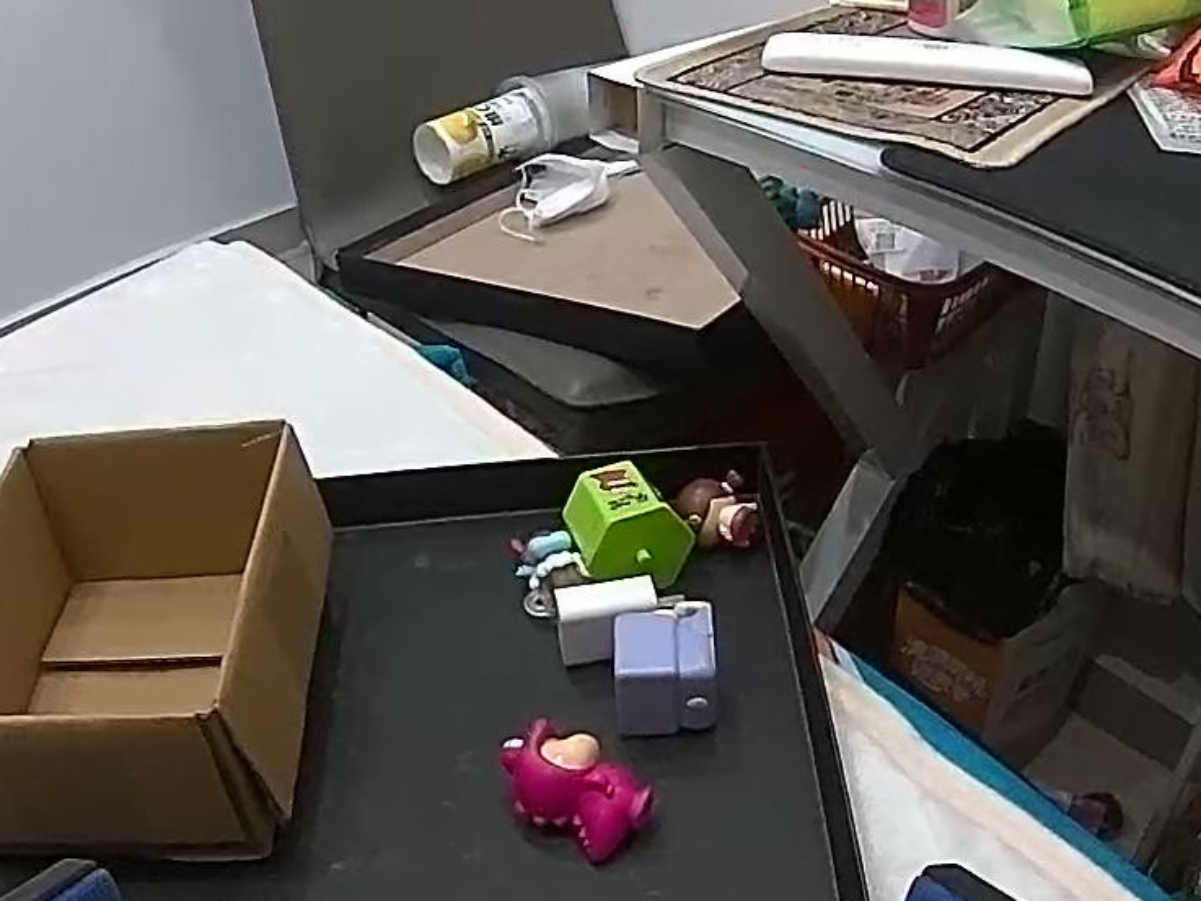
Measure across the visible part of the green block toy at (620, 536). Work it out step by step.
Physical span ≈ 4.9 cm
Edge pixels: (585, 569), (662, 498)
Span in pixels = √((662 − 585)² + (569 − 498)²) = 105 px
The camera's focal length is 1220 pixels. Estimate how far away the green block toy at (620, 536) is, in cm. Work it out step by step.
Distance from the camera = focal length × physical span / span in pixels = 1220 × 4.9 / 105 = 56.9 cm
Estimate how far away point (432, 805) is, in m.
0.510
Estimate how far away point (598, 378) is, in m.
0.784
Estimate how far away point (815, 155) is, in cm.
49.2
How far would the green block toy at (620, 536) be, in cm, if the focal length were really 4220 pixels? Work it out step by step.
Distance from the camera = focal length × physical span / span in pixels = 4220 × 4.9 / 105 = 196.9 cm
